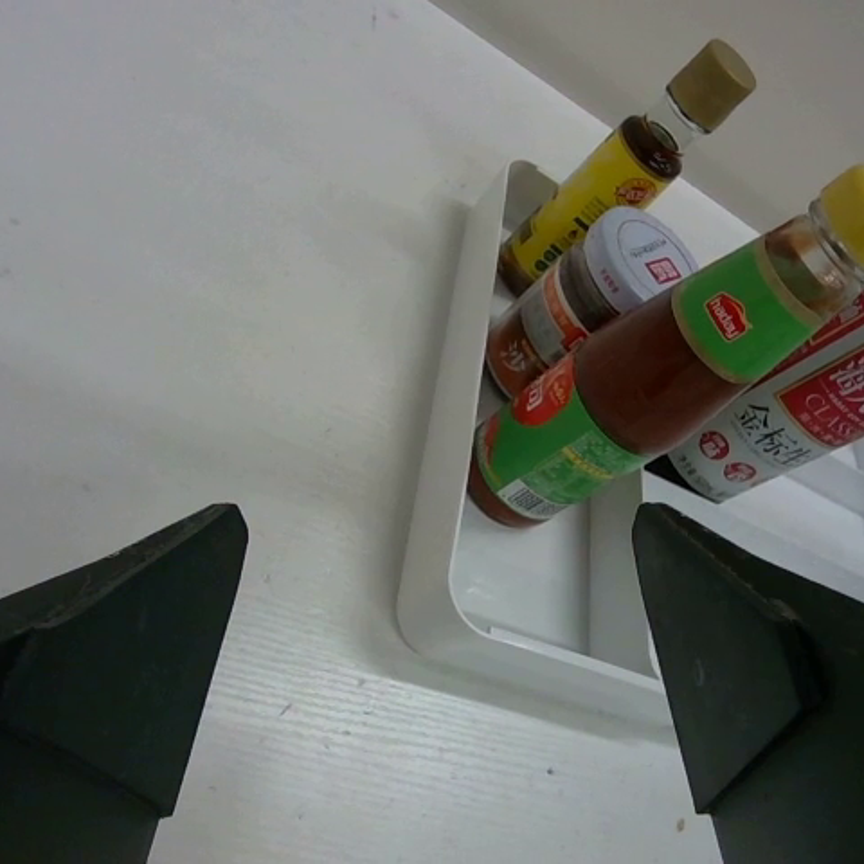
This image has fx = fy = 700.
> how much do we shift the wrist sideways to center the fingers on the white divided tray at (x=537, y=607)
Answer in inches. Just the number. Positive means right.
1.6
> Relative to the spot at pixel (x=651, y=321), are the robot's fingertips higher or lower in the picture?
Lower
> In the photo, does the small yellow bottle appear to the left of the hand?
No
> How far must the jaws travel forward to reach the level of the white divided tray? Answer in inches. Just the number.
2.3
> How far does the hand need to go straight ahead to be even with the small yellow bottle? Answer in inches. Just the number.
8.6
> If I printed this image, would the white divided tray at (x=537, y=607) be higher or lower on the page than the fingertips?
Lower
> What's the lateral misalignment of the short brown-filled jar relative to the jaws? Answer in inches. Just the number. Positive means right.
3.0
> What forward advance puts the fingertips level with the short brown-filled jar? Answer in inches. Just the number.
6.3
